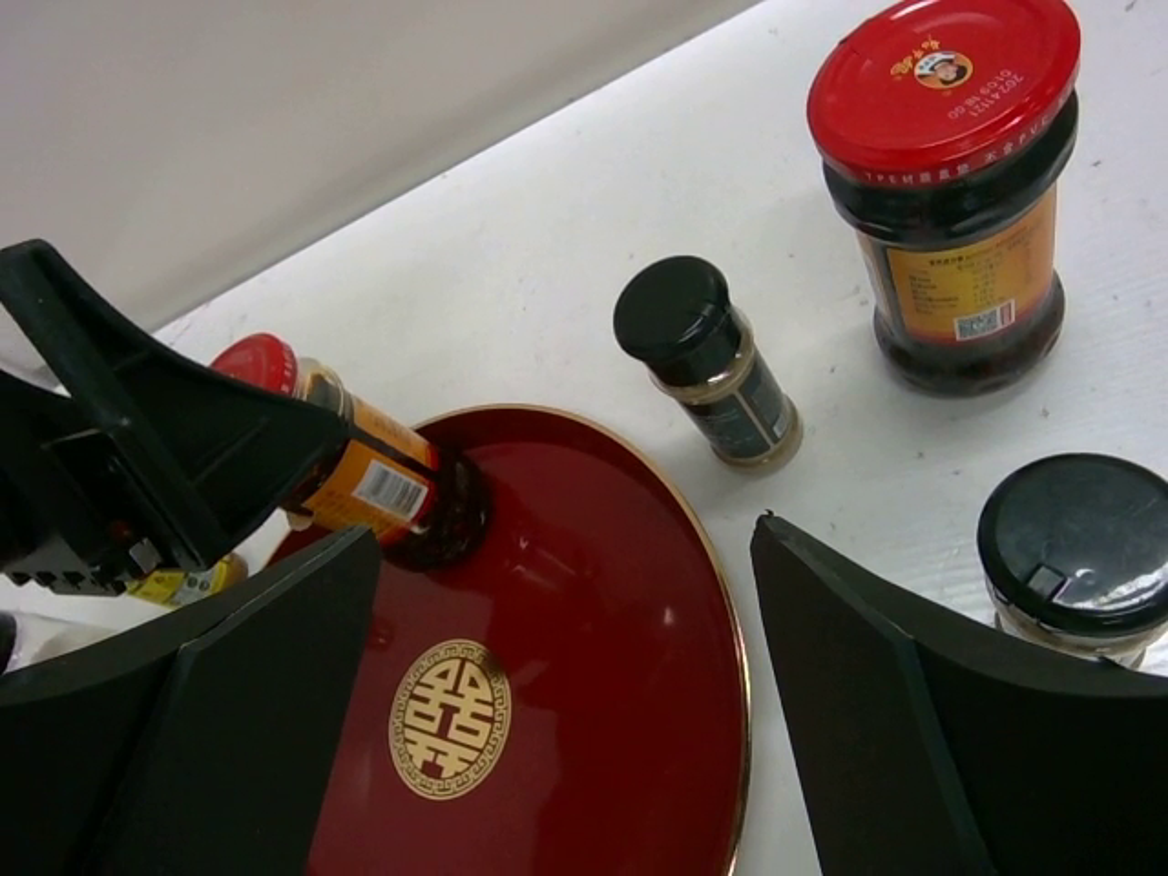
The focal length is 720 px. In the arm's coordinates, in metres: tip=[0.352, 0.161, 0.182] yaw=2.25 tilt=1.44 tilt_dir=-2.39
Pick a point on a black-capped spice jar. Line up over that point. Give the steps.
Black-capped spice jar: pixel (679, 323)
Where the gripper would land: (787, 686)
Error right in the picture: about 0.010 m (as if seen from straight overhead; perspective puts the point's pixel left of the landing spot)
Error up in the picture: about 0.094 m
Picture right, in the arm's axes = (cos(yaw), sin(yaw)) = (cos(2.25), sin(2.25)) = (-0.628, 0.778)
Picture up, in the arm's axes = (-sin(yaw), cos(yaw)) = (-0.778, -0.628)
Move = error right * picture right + error up * picture up = 0.010 * (-0.628, 0.778) + 0.094 * (-0.778, -0.628) = (-0.079, -0.051) m
Target = tip + move = (0.352, 0.161) + (-0.079, -0.051) = (0.273, 0.110) m
Distance to move = sqrt((-0.079)^2 + (-0.051)^2) = 0.094 m
Lined up already (within 0.02 m)? 0.094 >= 0.02, so no
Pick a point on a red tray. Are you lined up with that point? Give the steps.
Red tray: pixel (544, 721)
Where the gripper would land: (787, 686)
Error right in the picture: about -0.105 m
Error up in the picture: about -0.003 m
Picture right, in the arm's axes = (cos(yaw), sin(yaw)) = (cos(2.25), sin(2.25)) = (-0.628, 0.778)
Picture up, in the arm's axes = (-sin(yaw), cos(yaw)) = (-0.778, -0.628)
Move = error right * picture right + error up * picture up = -0.105 * (-0.628, 0.778) + (-0.003) * (-0.778, -0.628) = (0.068, -0.080) m
Target = tip + move = (0.352, 0.161) + (0.068, -0.080) = (0.420, 0.081) m
Distance to move = sqrt(0.068^2 + (-0.080)^2) = 0.105 m
Lined up (within 0.02 m)? 0.105 >= 0.02, so no
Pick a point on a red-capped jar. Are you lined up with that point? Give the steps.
Red-capped jar: pixel (420, 493)
Where the gripper would land: (787, 686)
Error right in the picture: about -0.138 m
Error up in the picture: about 0.091 m
Picture right, in the arm's axes = (cos(yaw), sin(yaw)) = (cos(2.25), sin(2.25)) = (-0.628, 0.778)
Picture up, in the arm's axes = (-sin(yaw), cos(yaw)) = (-0.778, -0.628)
Move = error right * picture right + error up * picture up = -0.138 * (-0.628, 0.778) + 0.091 * (-0.778, -0.628) = (0.016, -0.165) m
Target = tip + move = (0.352, 0.161) + (0.016, -0.165) = (0.368, -0.004) m
Distance to move = sqrt(0.016^2 + (-0.165)^2) = 0.166 m
Lined up (within 0.02 m)? 0.166 >= 0.02, so no
